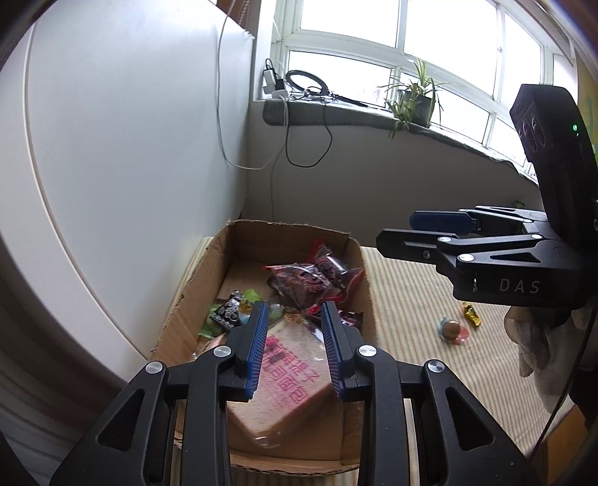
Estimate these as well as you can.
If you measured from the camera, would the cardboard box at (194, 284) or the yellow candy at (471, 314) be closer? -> the cardboard box
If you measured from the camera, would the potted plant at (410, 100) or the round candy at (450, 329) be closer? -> the round candy
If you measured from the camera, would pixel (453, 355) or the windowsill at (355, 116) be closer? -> pixel (453, 355)
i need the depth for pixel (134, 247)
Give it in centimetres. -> ~18.2 cm
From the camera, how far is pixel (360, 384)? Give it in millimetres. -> ~64 mm
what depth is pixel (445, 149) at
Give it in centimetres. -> ~59.7 cm
